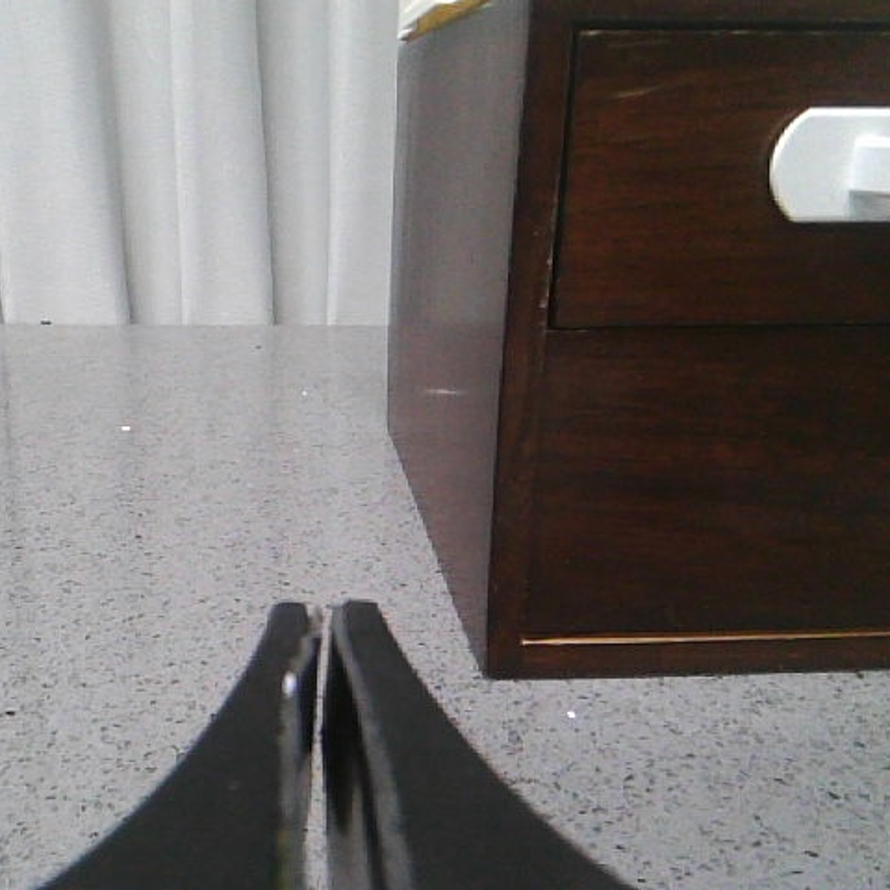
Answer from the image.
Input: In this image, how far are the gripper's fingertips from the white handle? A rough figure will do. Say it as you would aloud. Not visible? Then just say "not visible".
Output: two hundred thirteen millimetres
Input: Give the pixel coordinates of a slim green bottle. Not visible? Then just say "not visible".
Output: not visible
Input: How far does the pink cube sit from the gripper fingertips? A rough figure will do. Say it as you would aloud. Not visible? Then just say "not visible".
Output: not visible
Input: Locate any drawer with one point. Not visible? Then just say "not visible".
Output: 694,186
